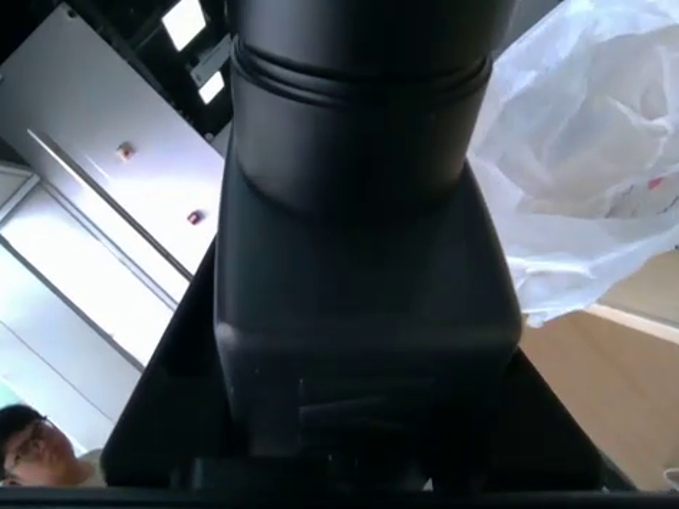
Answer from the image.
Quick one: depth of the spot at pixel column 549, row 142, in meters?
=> The spot at pixel column 549, row 142 sits about 0.522 meters away.
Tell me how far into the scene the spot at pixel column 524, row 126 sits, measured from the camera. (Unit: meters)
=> The spot at pixel column 524, row 126 sits about 0.514 meters away.
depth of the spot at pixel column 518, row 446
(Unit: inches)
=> About 2.9 inches from the camera.
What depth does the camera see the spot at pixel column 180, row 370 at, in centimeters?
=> Roughly 7.9 centimeters from the viewpoint.
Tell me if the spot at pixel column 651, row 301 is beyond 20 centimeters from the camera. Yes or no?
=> Yes.
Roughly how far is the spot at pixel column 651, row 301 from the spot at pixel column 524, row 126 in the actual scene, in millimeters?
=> Best guess: 228 millimeters.
